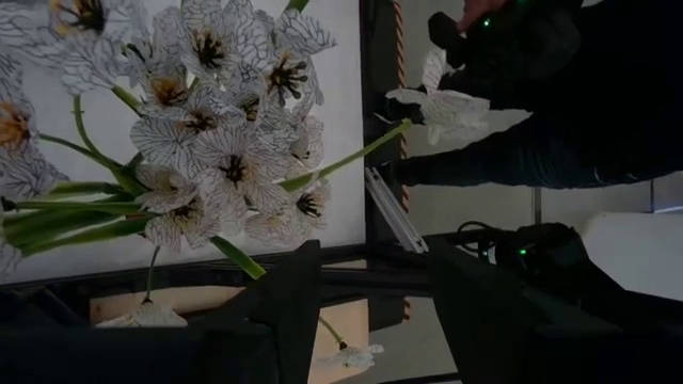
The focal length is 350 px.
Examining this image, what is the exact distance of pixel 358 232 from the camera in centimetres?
49.3

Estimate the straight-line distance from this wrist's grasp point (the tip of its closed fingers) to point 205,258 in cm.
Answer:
33.4

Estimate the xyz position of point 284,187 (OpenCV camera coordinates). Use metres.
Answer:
(-0.020, -0.003, 0.117)

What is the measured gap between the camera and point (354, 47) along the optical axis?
1.595 feet

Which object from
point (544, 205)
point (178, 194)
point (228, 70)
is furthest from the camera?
point (544, 205)

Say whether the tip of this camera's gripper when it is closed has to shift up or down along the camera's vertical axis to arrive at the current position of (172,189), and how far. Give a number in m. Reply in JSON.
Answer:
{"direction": "up", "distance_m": 0.021}

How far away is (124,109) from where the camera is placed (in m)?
0.351

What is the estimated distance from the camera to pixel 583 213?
230.6cm

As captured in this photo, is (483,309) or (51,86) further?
(51,86)

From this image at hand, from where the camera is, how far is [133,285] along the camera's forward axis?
34.5 cm

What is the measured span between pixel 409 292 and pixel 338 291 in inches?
2.64

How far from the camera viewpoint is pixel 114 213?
12.6cm

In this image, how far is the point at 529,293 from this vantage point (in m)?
0.069

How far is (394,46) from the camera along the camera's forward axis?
519 mm

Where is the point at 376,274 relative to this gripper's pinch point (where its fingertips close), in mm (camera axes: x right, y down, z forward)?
(20, 54, 210)

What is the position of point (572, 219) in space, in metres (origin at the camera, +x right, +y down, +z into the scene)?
(1.508, 0.158, 2.257)

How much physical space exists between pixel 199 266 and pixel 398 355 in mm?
1407

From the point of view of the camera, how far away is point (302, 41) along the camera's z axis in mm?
106

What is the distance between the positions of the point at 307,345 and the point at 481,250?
1.868ft

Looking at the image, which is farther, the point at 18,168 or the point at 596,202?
the point at 596,202

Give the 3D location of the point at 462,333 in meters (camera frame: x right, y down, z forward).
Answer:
(0.028, 0.033, 0.081)

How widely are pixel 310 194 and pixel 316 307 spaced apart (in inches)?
1.69

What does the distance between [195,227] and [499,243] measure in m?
0.554

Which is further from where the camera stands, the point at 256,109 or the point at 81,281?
the point at 81,281

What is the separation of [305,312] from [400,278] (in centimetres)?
24.2

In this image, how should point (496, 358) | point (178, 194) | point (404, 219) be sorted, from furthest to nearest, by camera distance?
point (404, 219) → point (178, 194) → point (496, 358)

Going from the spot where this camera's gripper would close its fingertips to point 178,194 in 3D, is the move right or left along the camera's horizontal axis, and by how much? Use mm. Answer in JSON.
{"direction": "left", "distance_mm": 68}
